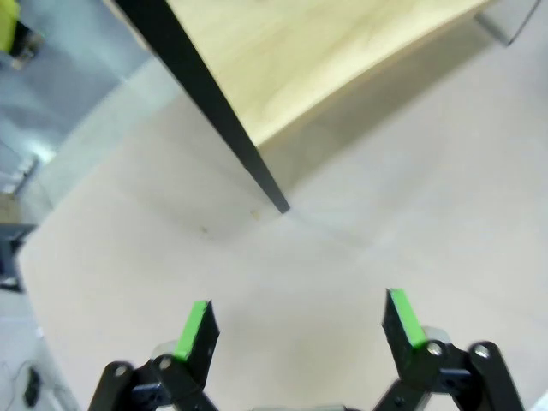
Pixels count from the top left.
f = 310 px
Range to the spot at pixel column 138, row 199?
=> The camera sees the spot at pixel column 138, row 199 at a depth of 35.3 centimetres.
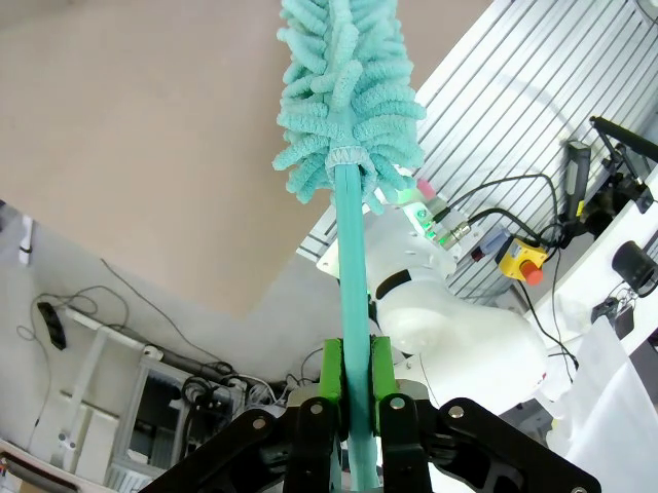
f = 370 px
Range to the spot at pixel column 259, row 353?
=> The camera sees the spot at pixel column 259, row 353 at a depth of 190.0 centimetres.
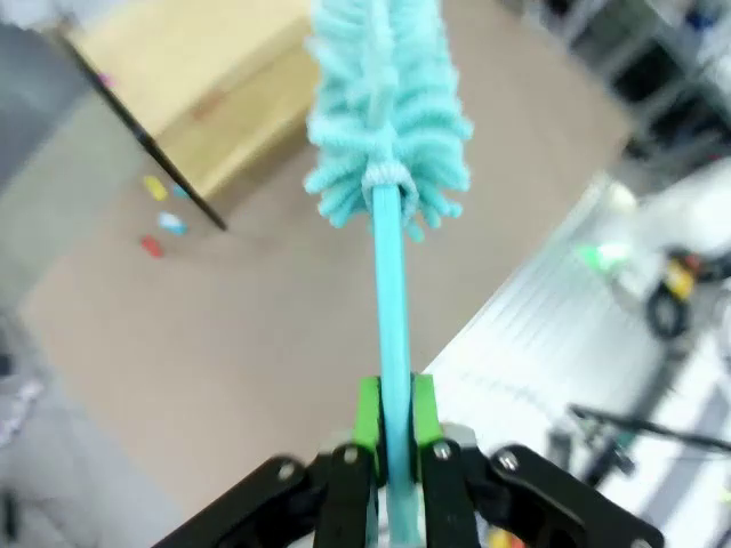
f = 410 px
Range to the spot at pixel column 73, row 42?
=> The camera sees the spot at pixel column 73, row 42 at a depth of 30.6 centimetres.
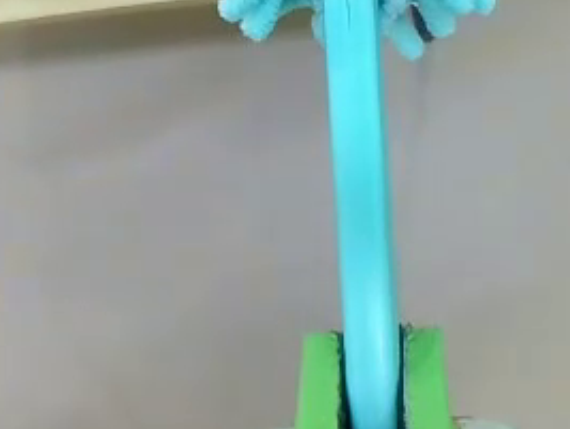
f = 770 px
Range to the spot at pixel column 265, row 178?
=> The camera sees the spot at pixel column 265, row 178 at a depth of 57.1 centimetres.
